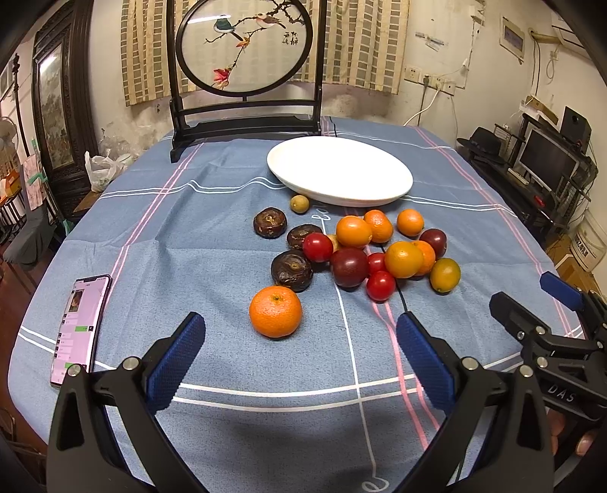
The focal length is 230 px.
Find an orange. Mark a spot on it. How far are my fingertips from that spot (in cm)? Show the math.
Where the fingertips would meet: at (299, 310), depth ≈ 13.1 cm
Orange: at (275, 310), depth ≈ 18.1 cm
Ahead = object depth - fingertip depth = 18.1 - 13.1 = 5.0 cm
Right of the fingertips ≈ -2.0 cm
Down from the fingertips ≈ 1.4 cm
Total distance = sqrt(ahead^2 + right^2 + down^2) = sqrt(5.0^2 + (-2.0)^2 + 1.4^2) = 5.6 cm
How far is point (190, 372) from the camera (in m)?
0.165
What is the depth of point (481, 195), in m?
0.395
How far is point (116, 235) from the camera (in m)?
0.278
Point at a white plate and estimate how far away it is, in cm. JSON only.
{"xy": [332, 170], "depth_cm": 41.1}
